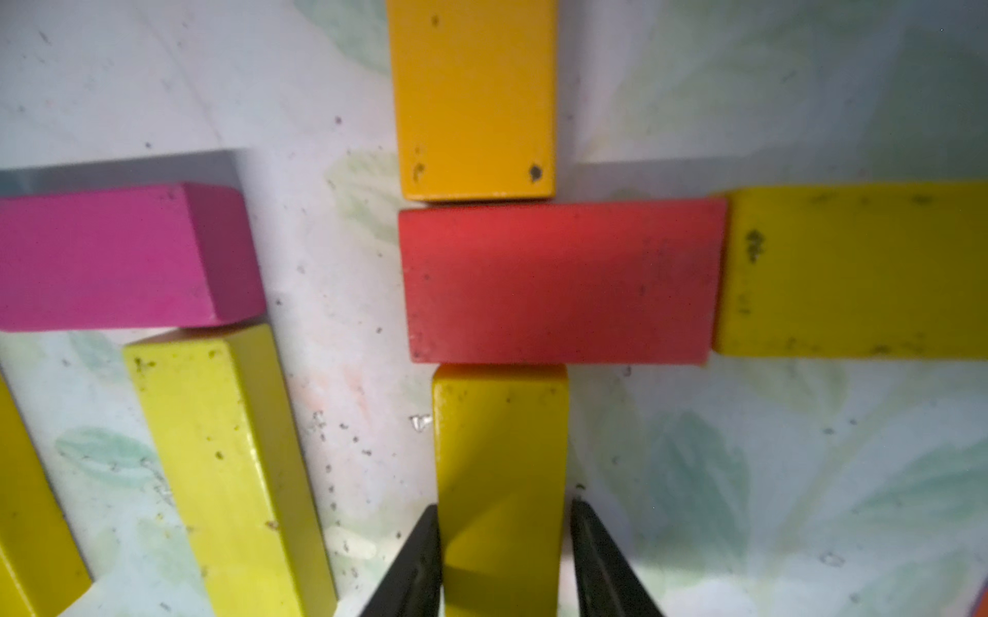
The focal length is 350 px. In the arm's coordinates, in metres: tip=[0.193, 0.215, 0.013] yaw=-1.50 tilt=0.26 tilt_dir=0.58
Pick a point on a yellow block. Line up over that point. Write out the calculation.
Yellow block: at (499, 454)
Going straight down, the gripper lands at: (512, 514)
Gap right in the image: about -0.002 m
Gap up in the image: about 0.027 m
Image right, in the arm's axes = (cos(yaw), sin(yaw)) = (cos(-1.50), sin(-1.50)) = (0.071, -0.997)
Image up, in the arm's axes = (-sin(yaw), cos(yaw)) = (0.997, 0.071)
Move = gap right * image right + gap up * image up = -0.002 * (0.071, -0.997) + 0.027 * (0.997, 0.071) = (0.027, 0.004) m
Goal = tip + move = (0.193, 0.215) + (0.027, 0.004) = (0.220, 0.219) m
Length of the move = sqrt(0.027^2 + 0.004^2) = 0.027 m
Lined up already (within 0.02 m)? 0.027 >= 0.02, so no
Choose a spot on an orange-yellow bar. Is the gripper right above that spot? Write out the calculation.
Orange-yellow bar: at (474, 97)
Going straight down, the gripper lands at: (512, 514)
Gap right in the image: about -0.007 m
Gap up in the image: about 0.092 m
Image right, in the arm's axes = (cos(yaw), sin(yaw)) = (cos(-1.50), sin(-1.50)) = (0.071, -0.997)
Image up, in the arm's axes = (-sin(yaw), cos(yaw)) = (0.997, 0.071)
Move = gap right * image right + gap up * image up = -0.007 * (0.071, -0.997) + 0.092 * (0.997, 0.071) = (0.091, 0.014) m
Goal = tip + move = (0.193, 0.215) + (0.091, 0.014) = (0.284, 0.229) m
Length of the move = sqrt(0.091^2 + 0.014^2) = 0.092 m
Lined up (within 0.02 m)? 0.092 >= 0.02, so no
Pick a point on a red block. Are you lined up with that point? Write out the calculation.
Red block: at (560, 281)
Going straight down, the gripper lands at: (512, 514)
Gap right in the image: about 0.009 m
Gap up in the image: about 0.062 m
Image right, in the arm's axes = (cos(yaw), sin(yaw)) = (cos(-1.50), sin(-1.50)) = (0.071, -0.997)
Image up, in the arm's axes = (-sin(yaw), cos(yaw)) = (0.997, 0.071)
Move = gap right * image right + gap up * image up = 0.009 * (0.071, -0.997) + 0.062 * (0.997, 0.071) = (0.062, -0.005) m
Goal = tip + move = (0.193, 0.215) + (0.062, -0.005) = (0.255, 0.210) m
Length of the move = sqrt(0.062^2 + (-0.005)^2) = 0.062 m
Lined up (within 0.02 m)? 0.062 >= 0.02, so no
